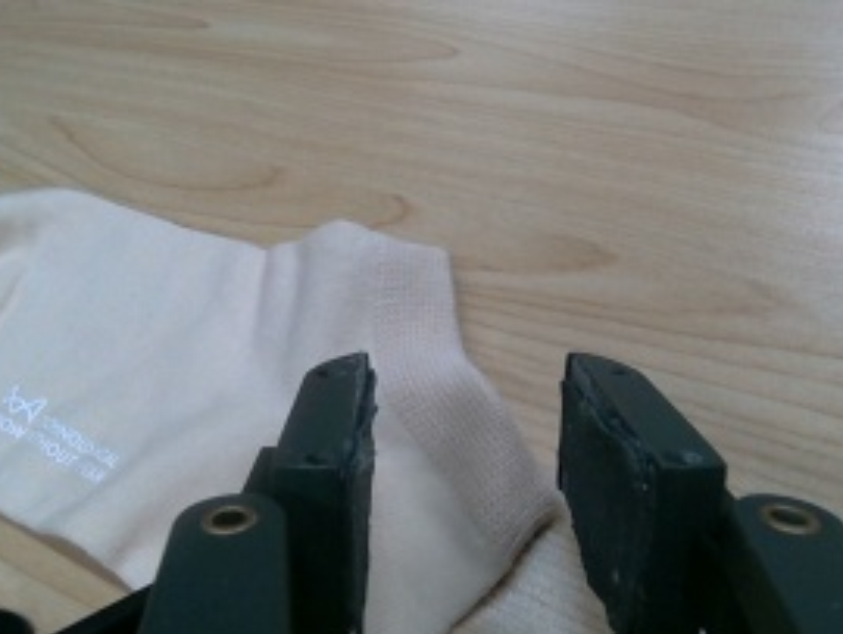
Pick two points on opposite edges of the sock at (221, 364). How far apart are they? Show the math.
Real size ~ 8.4 cm
Endpoints: (96, 561), (299, 242)
Size in pixels = sqrt((299 - 96)**2 + (561 - 242)**2) = 378 px
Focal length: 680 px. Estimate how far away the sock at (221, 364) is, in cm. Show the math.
Depth = focal length * real size / size in pixels = 680 * 8.4 / 378 = 15.1 cm
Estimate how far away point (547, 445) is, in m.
0.127
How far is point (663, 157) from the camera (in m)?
0.161
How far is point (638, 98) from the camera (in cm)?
17.3
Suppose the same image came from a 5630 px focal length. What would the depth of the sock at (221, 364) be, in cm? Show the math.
Depth = focal length * real size / size in pixels = 5630 * 8.4 / 378 = 125.1 cm
